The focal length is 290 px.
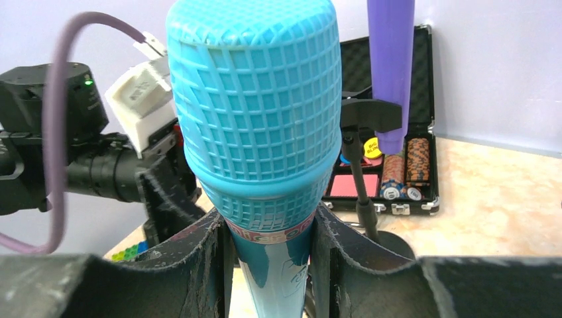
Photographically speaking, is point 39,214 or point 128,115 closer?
point 128,115

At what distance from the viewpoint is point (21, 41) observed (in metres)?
0.55

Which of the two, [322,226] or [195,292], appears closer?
[195,292]

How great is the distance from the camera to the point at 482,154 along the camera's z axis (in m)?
0.56

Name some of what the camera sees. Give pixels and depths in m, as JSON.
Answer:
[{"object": "purple microphone", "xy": [391, 66], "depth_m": 0.235}, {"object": "light blue microphone", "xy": [255, 112], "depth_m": 0.062}]

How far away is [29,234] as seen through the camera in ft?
2.09

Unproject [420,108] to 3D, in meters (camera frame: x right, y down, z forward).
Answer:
(0.296, -0.111, 0.607)

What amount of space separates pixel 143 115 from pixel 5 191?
0.481 ft

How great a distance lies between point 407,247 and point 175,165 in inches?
14.67

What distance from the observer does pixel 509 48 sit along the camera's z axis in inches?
18.85

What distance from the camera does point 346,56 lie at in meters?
0.61

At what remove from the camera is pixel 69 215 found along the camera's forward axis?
0.68 metres

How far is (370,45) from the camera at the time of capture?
0.24 m

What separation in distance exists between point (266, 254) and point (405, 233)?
1.453ft

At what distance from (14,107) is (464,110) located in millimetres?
701

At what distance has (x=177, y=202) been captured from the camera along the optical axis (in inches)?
8.13

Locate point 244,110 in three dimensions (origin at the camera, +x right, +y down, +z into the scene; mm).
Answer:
(-8, -11, 61)

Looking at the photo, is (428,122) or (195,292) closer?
(195,292)
